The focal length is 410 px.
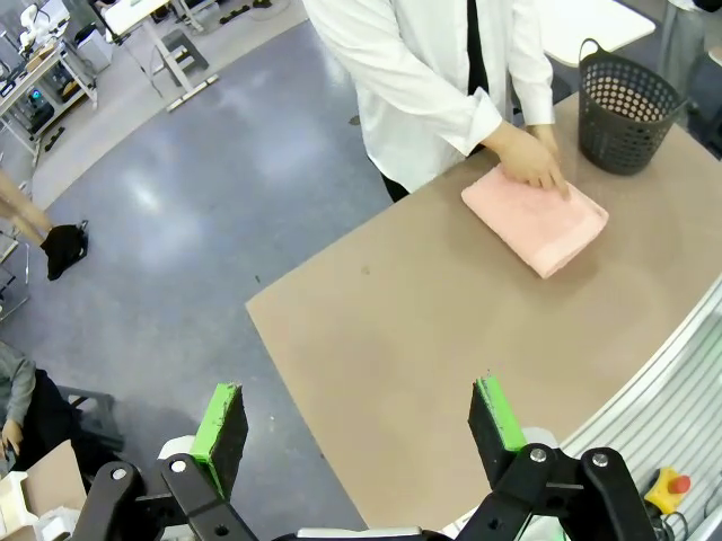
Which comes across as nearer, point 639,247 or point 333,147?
point 639,247

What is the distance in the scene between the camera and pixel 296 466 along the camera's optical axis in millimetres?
1531

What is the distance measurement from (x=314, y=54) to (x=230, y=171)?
1.200 m

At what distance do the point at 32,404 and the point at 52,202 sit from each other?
238.2 centimetres

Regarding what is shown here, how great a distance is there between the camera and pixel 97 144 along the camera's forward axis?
2.985 meters

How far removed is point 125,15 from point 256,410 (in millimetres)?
2744

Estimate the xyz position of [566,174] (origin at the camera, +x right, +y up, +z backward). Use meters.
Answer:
(0.475, 0.236, -0.838)

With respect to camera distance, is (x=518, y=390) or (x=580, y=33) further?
(x=580, y=33)

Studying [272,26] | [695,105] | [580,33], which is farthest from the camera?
[272,26]

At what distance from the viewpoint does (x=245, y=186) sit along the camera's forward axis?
7.378ft

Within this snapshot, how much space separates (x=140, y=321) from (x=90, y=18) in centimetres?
440.8

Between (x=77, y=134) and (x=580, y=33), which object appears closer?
(x=580, y=33)

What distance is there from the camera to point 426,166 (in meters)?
0.913

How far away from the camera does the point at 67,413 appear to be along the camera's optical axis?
1.343 metres

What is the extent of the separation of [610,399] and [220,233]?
78.23 inches

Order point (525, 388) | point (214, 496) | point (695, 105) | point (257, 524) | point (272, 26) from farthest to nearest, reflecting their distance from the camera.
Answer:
point (272, 26)
point (695, 105)
point (257, 524)
point (525, 388)
point (214, 496)

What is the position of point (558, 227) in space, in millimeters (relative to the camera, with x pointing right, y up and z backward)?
(384, 97, -723)

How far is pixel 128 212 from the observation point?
242.7cm

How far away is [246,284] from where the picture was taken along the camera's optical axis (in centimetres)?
194.8

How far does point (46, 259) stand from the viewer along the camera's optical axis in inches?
97.10

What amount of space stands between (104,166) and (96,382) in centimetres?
182.9

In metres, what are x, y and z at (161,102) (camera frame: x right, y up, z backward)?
(-1.687, 1.491, -2.984)

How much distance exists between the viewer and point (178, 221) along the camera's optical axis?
225.7 centimetres
